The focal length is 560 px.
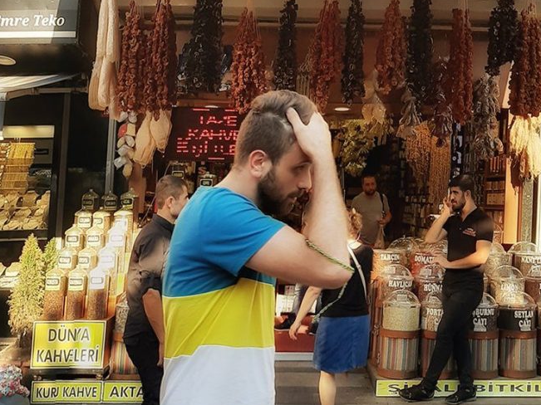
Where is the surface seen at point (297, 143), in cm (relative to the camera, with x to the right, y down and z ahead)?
(8, -18, 168)

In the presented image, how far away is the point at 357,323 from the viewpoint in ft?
16.3

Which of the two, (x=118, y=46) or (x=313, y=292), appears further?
(x=118, y=46)

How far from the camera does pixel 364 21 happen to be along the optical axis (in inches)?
231

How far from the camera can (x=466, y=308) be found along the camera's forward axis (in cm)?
538

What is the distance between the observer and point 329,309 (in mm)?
4892

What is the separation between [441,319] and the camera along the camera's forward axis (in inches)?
219

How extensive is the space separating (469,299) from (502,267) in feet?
3.65

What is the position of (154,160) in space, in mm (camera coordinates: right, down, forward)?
(-1655, -611, 8263)

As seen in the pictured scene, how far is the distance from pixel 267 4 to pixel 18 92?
2964mm

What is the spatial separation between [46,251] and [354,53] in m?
3.89

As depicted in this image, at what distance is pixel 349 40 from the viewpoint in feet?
18.5

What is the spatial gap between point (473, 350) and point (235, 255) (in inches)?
191

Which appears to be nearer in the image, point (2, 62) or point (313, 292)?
point (313, 292)

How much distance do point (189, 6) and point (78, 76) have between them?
1769 millimetres

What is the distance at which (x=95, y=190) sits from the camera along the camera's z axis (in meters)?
7.27

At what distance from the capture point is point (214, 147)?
754cm

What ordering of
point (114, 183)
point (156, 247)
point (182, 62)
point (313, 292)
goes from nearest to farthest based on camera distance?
point (156, 247) → point (313, 292) → point (182, 62) → point (114, 183)

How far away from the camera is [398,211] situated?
10.4 meters

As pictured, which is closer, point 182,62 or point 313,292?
point 313,292

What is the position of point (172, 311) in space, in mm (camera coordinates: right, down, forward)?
(-300, 336, 1781)

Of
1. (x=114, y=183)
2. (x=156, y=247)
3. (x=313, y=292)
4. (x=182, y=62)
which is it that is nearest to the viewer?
(x=156, y=247)

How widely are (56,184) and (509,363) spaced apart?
19.0ft
